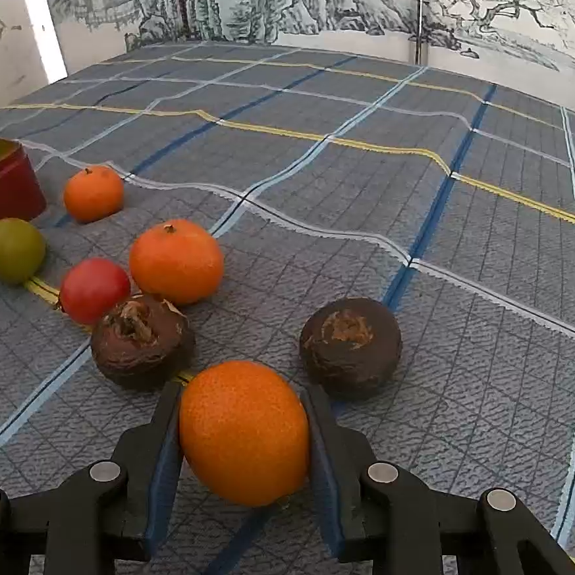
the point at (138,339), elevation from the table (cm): 2.1
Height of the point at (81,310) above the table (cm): 1.5
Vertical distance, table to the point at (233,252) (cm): 0.0
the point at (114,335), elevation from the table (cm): 2.1
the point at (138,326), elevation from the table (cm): 2.4
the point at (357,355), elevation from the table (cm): 1.9
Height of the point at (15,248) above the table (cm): 2.2
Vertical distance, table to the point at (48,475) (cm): 0.0
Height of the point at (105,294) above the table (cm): 1.9
